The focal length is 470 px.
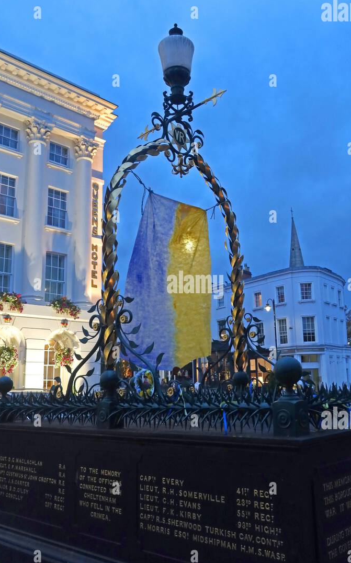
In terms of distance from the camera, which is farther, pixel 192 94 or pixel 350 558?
pixel 192 94

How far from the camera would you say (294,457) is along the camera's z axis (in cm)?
273

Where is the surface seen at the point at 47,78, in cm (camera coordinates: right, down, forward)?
(-628, -998, 2397)

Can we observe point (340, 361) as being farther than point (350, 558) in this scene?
Yes

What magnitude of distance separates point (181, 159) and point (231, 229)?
1095 mm

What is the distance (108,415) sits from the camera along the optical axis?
12.9 feet

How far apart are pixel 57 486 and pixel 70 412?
0.68 m

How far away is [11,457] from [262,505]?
3.00 meters

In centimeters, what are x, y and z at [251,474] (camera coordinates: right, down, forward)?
(50, 126, 295)

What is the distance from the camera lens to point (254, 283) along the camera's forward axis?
47.9 metres

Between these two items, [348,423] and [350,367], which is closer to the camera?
[348,423]

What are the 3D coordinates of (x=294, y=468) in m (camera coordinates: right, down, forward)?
(0.72, 1.13, 2.74)

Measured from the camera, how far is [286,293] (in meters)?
44.2

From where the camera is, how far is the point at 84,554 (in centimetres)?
380

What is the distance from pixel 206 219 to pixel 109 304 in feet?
6.10

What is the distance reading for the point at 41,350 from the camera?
21.8 metres

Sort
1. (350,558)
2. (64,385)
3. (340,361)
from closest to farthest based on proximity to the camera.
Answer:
(350,558) < (64,385) < (340,361)

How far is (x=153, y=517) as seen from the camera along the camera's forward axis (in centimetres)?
345

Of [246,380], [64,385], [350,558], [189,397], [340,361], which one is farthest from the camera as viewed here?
[340,361]

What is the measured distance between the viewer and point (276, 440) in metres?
2.77

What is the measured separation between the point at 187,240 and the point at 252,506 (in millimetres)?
3504

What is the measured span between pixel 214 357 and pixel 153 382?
3564 millimetres

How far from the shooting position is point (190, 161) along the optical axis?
587 centimetres
